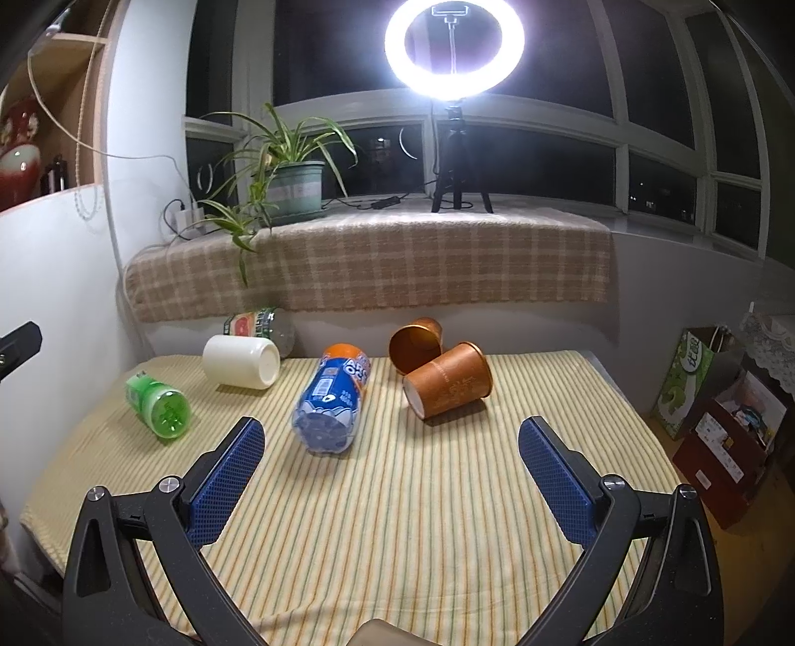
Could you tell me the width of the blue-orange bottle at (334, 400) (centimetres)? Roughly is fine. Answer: approx. 6 centimetres
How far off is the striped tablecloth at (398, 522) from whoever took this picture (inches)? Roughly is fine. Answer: approx. 9 inches
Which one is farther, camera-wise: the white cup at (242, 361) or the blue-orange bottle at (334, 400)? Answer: the white cup
